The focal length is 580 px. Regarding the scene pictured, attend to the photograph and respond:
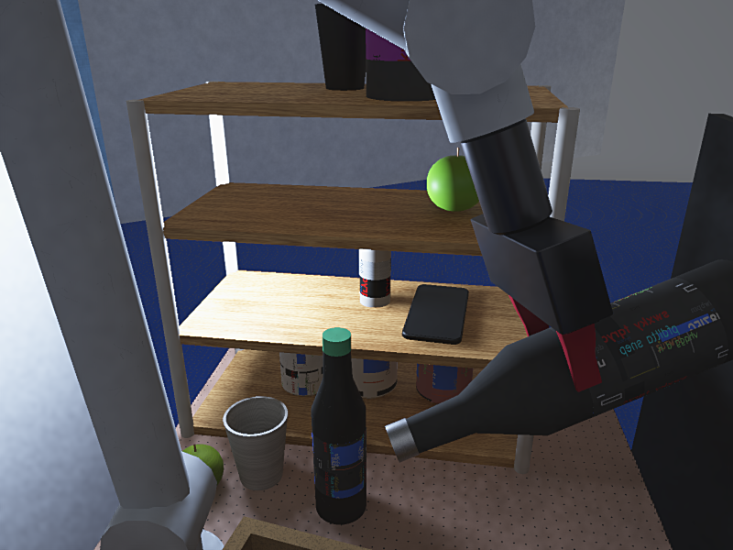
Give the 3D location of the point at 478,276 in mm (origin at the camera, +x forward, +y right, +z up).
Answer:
(2847, 552, -7)

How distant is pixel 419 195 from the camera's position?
80.3 cm

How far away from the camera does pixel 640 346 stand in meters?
0.428

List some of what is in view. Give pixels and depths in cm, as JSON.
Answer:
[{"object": "cup", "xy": [341, 49], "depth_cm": 68.4}, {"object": "bottle", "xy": [627, 357], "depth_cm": 42.6}]

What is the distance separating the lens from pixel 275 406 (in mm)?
724

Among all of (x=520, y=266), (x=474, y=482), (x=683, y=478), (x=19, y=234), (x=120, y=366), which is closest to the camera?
(x=520, y=266)

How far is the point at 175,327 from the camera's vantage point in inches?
28.77

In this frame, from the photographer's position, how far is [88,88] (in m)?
1.763

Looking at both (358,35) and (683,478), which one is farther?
(683,478)

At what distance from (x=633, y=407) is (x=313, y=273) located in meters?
1.573

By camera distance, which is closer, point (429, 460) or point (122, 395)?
point (122, 395)

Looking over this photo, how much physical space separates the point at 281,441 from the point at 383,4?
508 millimetres

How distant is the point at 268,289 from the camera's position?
865mm

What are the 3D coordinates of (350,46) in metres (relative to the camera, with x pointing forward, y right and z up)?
(0.683, -0.019, 0.270)

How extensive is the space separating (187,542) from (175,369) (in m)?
0.290

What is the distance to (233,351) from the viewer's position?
3.295 feet

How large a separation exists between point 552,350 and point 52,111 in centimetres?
38.5

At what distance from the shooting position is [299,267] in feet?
9.707
